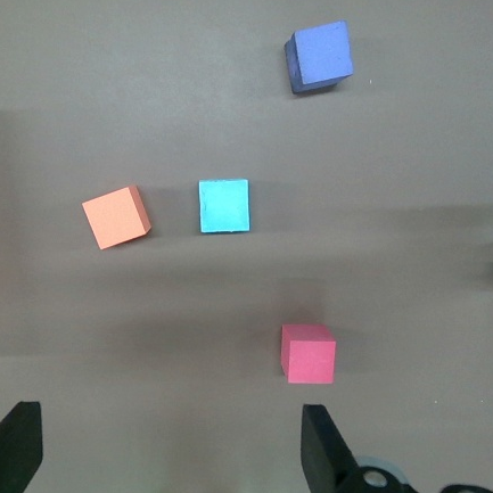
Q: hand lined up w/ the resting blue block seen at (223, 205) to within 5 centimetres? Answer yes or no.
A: No.
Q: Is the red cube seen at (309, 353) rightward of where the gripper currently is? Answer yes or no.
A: Yes.
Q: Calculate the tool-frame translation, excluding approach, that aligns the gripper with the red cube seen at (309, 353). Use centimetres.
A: Aligning the claw with the red cube seen at (309, 353) in the end effector's frame takes 14.6 centimetres to the right and 10.7 centimetres down.
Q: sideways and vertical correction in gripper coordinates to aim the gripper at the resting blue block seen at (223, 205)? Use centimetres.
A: To center the resting blue block seen at (223, 205) on the tool axis, the gripper moves 3.6 centimetres to the right and 8.0 centimetres up.
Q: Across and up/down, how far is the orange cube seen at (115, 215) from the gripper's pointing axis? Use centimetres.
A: To line the gripper up with the orange cube seen at (115, 215) in its own frame, it should move 9.3 centimetres to the left and 6.8 centimetres up.
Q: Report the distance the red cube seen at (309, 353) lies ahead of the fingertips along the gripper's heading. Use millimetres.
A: About 388 millimetres along the axis.
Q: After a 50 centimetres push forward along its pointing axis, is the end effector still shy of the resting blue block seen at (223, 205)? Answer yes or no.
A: No.
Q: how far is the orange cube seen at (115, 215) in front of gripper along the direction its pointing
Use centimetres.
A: The orange cube seen at (115, 215) is 37.0 centimetres ahead.
